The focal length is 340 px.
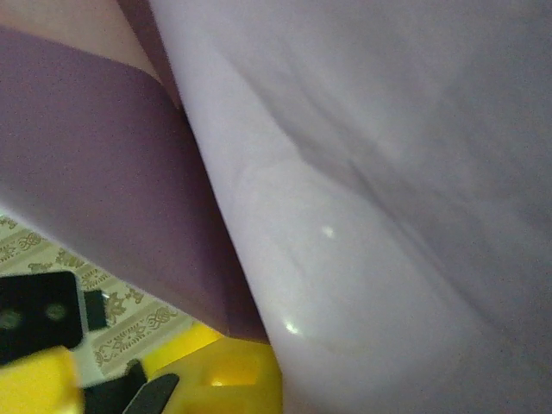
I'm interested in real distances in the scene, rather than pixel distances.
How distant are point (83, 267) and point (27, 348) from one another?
58.8 cm

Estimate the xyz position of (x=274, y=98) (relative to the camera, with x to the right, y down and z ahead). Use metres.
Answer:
(-0.001, -0.019, 0.058)

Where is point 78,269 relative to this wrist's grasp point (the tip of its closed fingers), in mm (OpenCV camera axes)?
(-404, 90, 577)

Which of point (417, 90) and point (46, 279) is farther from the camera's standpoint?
point (46, 279)

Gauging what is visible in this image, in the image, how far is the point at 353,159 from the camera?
5.4 centimetres

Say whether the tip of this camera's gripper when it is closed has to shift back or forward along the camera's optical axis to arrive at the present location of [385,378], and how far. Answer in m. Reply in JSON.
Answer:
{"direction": "back", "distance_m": 0.037}

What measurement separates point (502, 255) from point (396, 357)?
0.023 m

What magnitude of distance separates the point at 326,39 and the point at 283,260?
0.038 m

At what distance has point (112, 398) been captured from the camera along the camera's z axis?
15.1 cm

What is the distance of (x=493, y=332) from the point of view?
5.0 centimetres

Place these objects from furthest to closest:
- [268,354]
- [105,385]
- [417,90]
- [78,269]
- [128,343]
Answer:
[78,269], [128,343], [105,385], [268,354], [417,90]

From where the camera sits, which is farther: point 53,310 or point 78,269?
point 78,269

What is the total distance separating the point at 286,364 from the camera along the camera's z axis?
2.56 inches

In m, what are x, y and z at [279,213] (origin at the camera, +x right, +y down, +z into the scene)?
(0.000, 0.001, 0.061)

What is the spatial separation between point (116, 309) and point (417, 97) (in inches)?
28.24

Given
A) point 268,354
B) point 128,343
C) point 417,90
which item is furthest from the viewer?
point 128,343

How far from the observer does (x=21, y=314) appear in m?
0.159

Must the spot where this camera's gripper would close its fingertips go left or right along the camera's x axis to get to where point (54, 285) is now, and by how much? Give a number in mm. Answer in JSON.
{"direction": "left", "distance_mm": 117}

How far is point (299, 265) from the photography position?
6.0cm

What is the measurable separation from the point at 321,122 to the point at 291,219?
1.8 centimetres

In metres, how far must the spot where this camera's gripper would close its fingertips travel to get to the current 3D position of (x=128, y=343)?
0.636

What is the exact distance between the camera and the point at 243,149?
0.062 meters

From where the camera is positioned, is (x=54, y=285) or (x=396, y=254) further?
(x=54, y=285)

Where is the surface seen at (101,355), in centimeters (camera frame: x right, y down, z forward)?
(-32.2, 27.1, 60.5)

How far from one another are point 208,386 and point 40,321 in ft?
0.489

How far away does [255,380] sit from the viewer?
0.064 m

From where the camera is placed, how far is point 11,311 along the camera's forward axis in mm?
157
